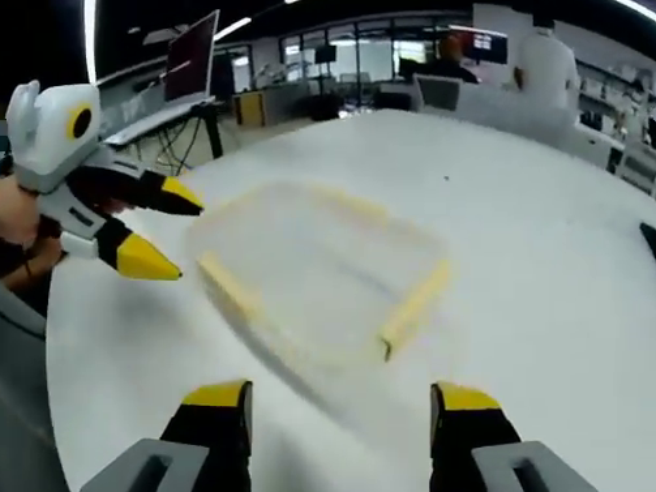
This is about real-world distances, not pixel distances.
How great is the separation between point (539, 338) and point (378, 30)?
551.2 cm

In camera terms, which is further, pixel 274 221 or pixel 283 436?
pixel 274 221

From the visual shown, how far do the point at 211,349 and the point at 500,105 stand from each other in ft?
3.531

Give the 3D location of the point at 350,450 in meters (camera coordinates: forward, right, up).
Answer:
(0.123, 0.012, -0.113)

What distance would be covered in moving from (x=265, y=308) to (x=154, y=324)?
0.359 feet

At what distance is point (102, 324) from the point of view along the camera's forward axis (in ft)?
0.687

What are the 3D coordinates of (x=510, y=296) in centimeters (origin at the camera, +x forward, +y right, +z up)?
(19.8, 15.7, -4.2)

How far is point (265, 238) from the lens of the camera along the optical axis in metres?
0.301

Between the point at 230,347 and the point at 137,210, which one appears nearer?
the point at 230,347

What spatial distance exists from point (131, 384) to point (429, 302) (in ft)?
0.827

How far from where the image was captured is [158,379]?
0.164 metres

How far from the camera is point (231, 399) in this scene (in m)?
0.085

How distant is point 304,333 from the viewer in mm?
194

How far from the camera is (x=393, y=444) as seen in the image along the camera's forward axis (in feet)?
0.402

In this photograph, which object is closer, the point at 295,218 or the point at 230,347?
the point at 230,347

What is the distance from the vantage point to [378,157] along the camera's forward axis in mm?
496

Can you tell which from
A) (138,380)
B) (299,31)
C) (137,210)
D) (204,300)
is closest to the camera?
(138,380)

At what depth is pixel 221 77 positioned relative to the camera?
429.0cm

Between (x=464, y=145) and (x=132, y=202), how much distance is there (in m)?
0.647

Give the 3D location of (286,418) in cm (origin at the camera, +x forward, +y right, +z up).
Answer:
(14.2, -2.6, -10.3)

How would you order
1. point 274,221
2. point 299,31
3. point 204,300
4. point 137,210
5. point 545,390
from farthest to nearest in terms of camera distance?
point 299,31 → point 137,210 → point 274,221 → point 204,300 → point 545,390

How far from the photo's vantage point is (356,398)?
0.490 feet

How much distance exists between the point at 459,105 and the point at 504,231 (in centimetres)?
82.3
